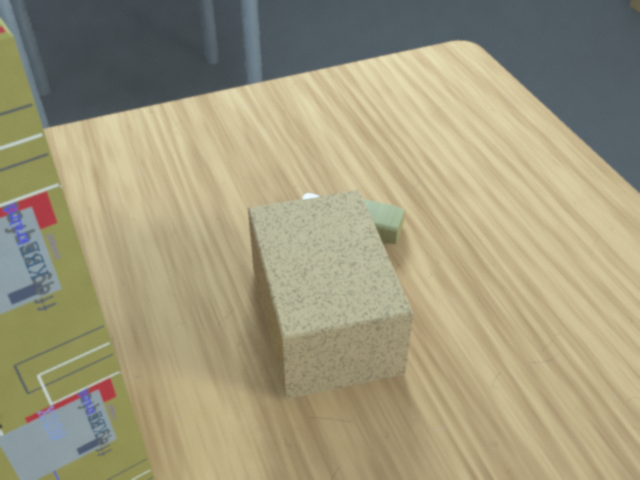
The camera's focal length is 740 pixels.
> camera to pixel x=31, y=267 longer than camera to pixel x=566, y=374? Return a boolean.
False
> What is the distance between the camera and the box at x=328, y=293 (centimeters)?
28.7 centimeters.
> Find which of pixel x=385, y=474 and pixel x=278, y=212 lies farther from the camera.
Pixel x=278, y=212.
> Give me the range from the camera to pixel x=365, y=263. Measure in centimeters.
29.9 centimeters.
